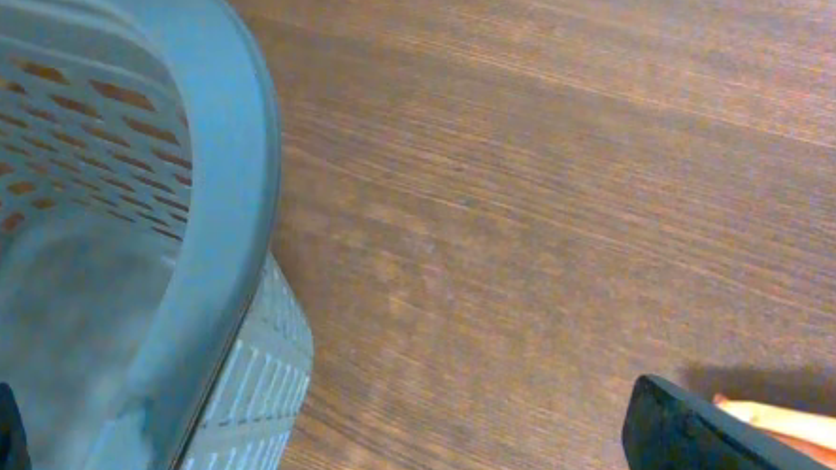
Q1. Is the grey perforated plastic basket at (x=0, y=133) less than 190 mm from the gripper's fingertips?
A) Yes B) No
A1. B) No

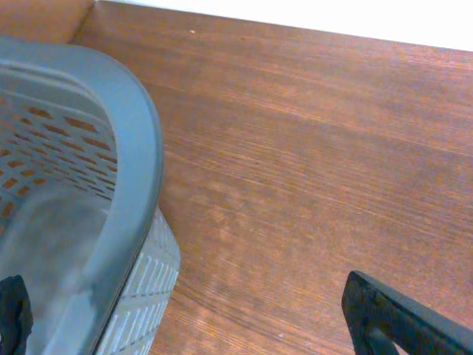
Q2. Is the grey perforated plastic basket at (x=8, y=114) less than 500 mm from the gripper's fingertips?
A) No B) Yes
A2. B) Yes

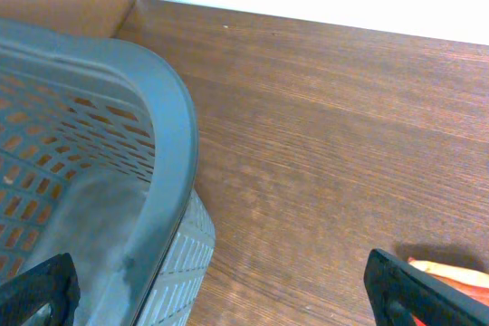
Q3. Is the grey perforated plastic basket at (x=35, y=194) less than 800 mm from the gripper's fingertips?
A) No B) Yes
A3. B) Yes

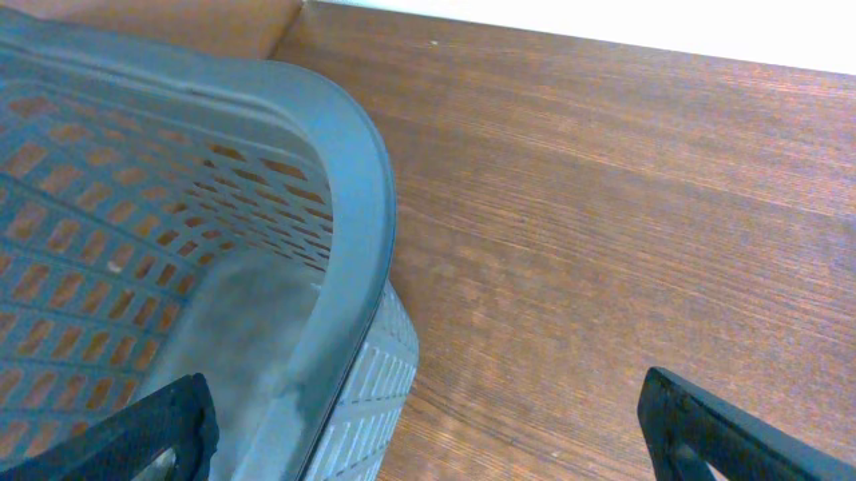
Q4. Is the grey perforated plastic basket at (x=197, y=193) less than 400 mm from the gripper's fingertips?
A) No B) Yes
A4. B) Yes

